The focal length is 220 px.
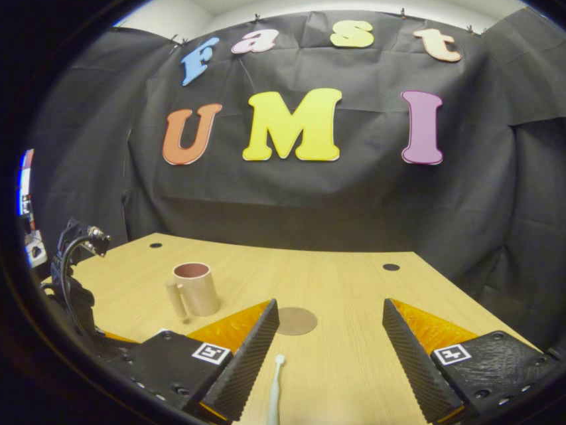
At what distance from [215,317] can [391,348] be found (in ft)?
1.09

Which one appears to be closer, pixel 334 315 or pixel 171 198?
pixel 334 315

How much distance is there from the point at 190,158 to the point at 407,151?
80.9 centimetres

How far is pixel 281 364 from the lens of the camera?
244 mm

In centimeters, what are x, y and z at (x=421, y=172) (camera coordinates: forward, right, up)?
(55.9, 43.2, 14.5)

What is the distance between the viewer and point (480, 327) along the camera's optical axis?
20.7 cm

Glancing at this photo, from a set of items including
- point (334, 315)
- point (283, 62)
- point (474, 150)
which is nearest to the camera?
point (334, 315)

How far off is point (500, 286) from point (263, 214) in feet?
3.17

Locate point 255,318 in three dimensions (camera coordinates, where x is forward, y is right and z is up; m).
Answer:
(0.119, -0.021, -0.075)

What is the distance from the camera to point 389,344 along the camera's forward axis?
0.838 ft

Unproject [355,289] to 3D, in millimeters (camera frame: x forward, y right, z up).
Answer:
(457, 166, -212)

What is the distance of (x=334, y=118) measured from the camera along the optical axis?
25.27 inches

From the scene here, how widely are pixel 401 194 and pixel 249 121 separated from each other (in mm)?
623

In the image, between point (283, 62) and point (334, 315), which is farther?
point (283, 62)

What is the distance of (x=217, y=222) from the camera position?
78.0cm

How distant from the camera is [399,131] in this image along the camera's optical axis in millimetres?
558

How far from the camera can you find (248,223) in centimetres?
75.5

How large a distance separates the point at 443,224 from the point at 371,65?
737mm

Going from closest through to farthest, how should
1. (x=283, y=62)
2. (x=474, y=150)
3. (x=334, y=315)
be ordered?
1. (x=334, y=315)
2. (x=474, y=150)
3. (x=283, y=62)

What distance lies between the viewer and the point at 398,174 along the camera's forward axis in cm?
58.8

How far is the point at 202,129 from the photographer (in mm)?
776

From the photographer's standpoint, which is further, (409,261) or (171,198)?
(171,198)

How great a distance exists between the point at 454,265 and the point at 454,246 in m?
0.09
